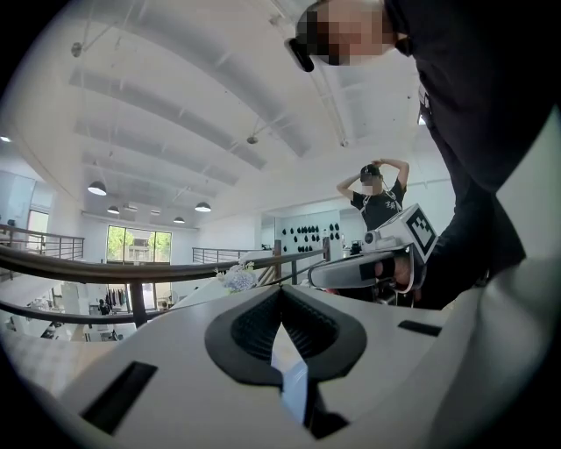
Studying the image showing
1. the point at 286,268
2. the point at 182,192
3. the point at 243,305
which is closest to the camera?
the point at 243,305

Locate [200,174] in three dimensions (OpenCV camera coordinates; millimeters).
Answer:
(-2554, -1536, 3727)

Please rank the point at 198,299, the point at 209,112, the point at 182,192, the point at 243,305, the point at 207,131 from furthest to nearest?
the point at 182,192, the point at 207,131, the point at 209,112, the point at 198,299, the point at 243,305

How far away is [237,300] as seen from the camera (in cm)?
7.6

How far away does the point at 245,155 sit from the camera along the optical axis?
3.442 metres

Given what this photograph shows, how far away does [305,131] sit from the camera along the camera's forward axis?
2.678 meters

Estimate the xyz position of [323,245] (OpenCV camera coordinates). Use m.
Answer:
(0.937, 0.515, 2.748)

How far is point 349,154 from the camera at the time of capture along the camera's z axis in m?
2.759

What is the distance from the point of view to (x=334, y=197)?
9.492 ft

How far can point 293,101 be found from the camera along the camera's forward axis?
1921 millimetres

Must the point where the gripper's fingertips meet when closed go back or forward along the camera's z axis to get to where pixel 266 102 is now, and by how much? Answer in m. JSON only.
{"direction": "forward", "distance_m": 1.855}

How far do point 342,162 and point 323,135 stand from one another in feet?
2.586

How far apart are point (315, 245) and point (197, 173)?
15.041 ft

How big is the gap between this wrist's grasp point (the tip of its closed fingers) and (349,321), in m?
0.065

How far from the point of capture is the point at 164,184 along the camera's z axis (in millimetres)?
3725

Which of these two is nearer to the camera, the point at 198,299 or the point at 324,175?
the point at 198,299

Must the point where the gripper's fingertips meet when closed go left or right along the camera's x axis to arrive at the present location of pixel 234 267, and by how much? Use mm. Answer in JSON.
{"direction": "left", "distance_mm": 167}

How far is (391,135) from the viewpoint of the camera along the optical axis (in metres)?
2.217

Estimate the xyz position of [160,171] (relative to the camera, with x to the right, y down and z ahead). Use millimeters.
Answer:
(-3868, -1644, 3274)

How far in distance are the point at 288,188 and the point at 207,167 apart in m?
2.641

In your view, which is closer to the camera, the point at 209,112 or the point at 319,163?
the point at 209,112

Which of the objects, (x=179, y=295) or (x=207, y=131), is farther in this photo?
(x=179, y=295)

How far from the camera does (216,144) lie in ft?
9.143

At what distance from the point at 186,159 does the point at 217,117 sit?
1864 mm

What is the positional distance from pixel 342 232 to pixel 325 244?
72.76 inches

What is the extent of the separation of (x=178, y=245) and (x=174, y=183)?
10.043 ft

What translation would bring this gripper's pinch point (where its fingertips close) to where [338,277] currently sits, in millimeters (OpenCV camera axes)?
(62, 13, 34)
